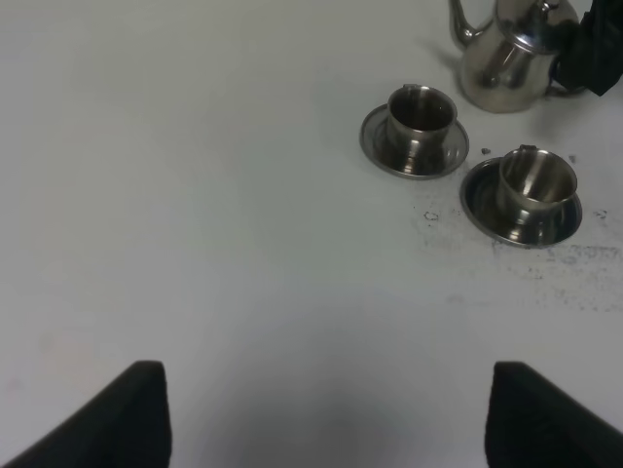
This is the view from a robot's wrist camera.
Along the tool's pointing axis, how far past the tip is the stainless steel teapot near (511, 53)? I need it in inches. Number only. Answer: 16.4
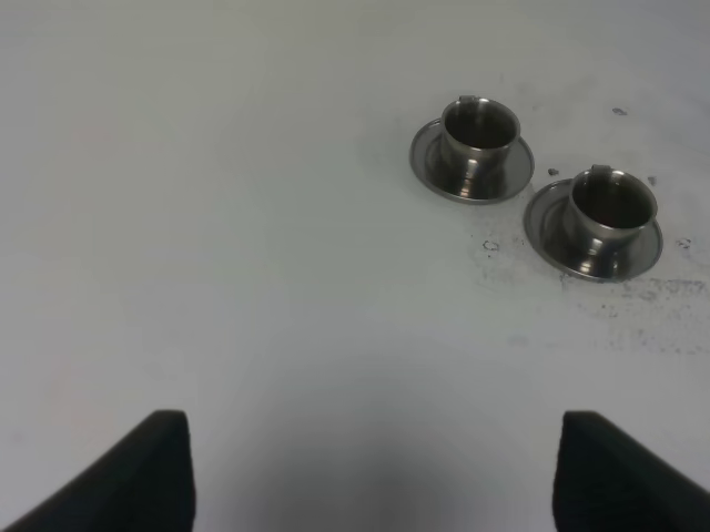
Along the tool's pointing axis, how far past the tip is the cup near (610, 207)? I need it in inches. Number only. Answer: 13.4
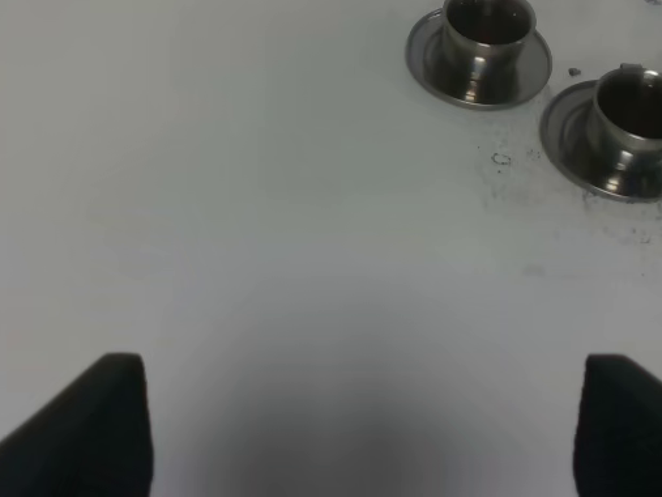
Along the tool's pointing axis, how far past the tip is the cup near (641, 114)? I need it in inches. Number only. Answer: 13.4
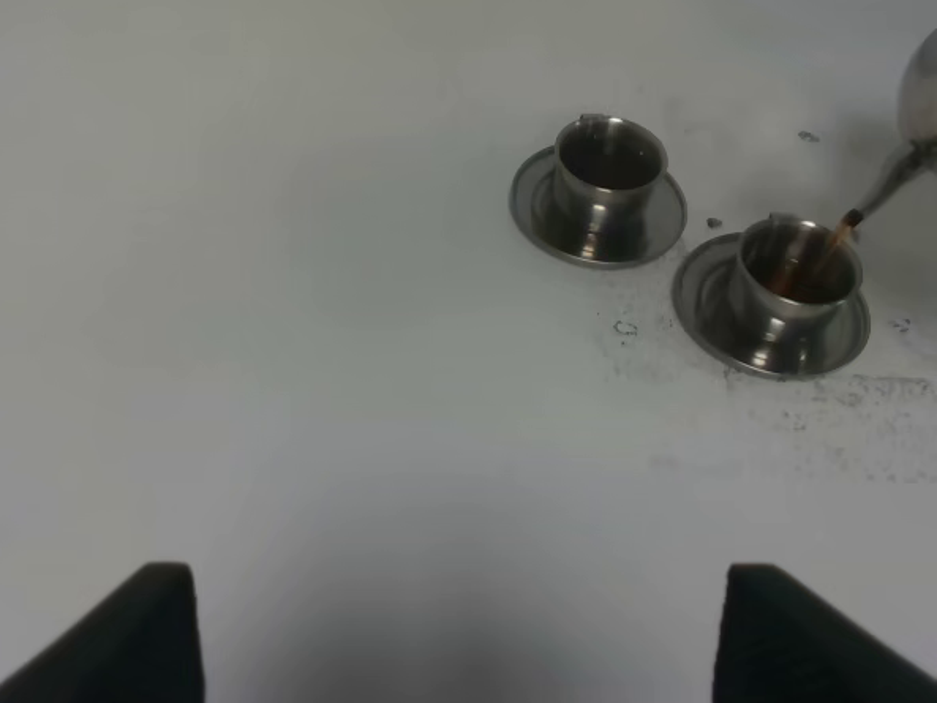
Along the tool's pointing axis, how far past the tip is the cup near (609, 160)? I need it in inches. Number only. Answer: 16.1
